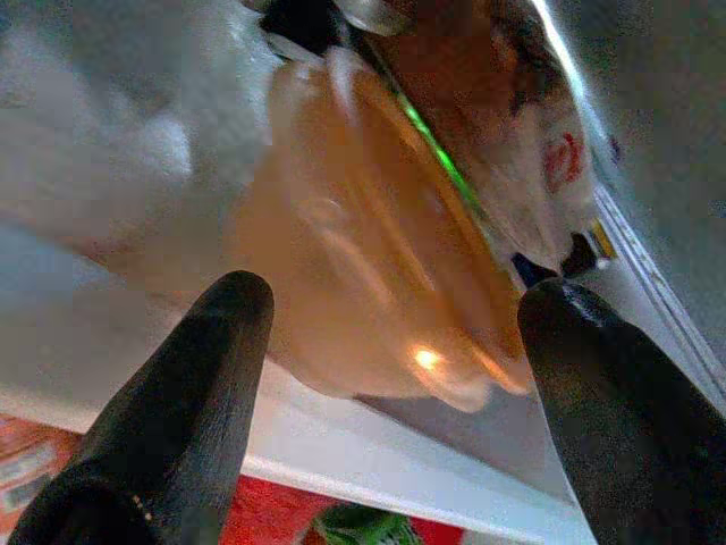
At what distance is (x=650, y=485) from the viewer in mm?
61

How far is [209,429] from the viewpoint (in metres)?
0.064

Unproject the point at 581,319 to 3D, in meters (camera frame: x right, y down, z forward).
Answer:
(0.037, 0.008, 0.079)

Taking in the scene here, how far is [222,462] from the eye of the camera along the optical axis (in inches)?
2.71

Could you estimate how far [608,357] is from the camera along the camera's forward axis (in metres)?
0.071

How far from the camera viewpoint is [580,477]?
77mm

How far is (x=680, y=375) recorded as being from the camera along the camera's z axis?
0.069 metres

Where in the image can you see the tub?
(363, 249)

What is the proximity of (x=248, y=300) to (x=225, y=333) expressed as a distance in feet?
0.044

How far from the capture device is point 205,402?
0.063 meters

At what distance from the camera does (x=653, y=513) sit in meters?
0.060

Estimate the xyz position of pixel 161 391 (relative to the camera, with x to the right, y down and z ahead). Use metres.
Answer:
(-0.028, 0.016, 0.063)

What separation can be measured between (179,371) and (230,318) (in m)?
0.014
